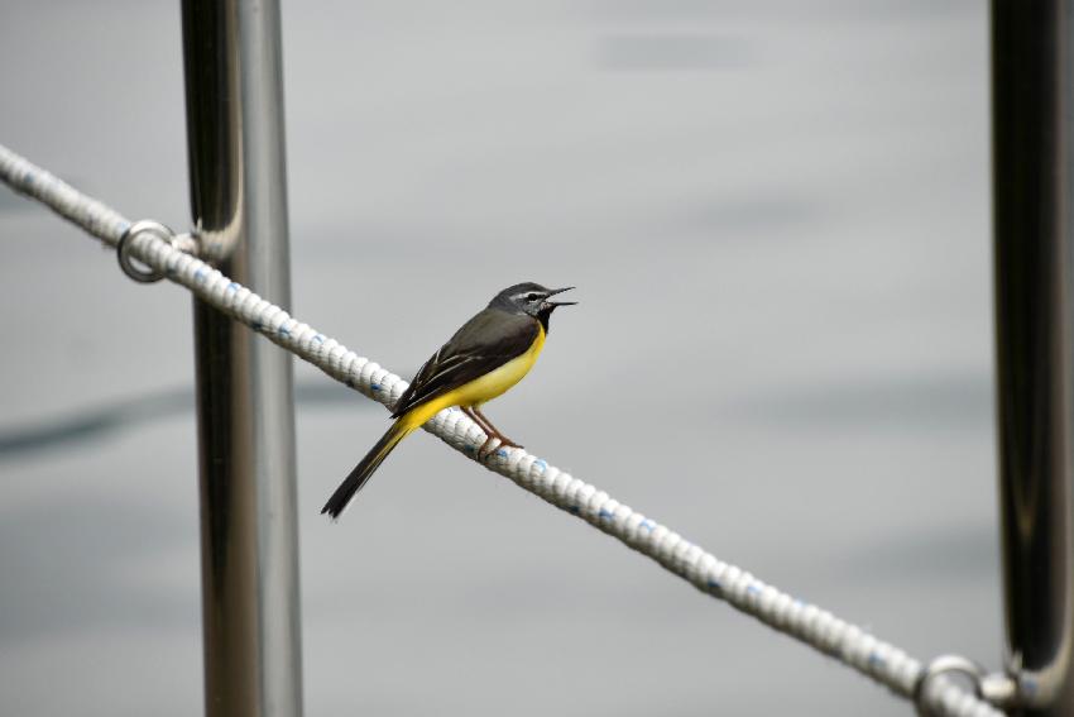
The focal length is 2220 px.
1. How far is it from the grey wagtail at (465, 376) over to pixel (1012, 611)?
They're about 41.6 cm apart.
2. Q: distance between pixel (243, 103) and pixel (1046, 350)?
Estimated: 46.1 cm.
3. What's the depth of pixel (1065, 185) in this frame?
About 72.1 cm from the camera.
4. The grey wagtail — depth?
Roughly 110.2 cm.
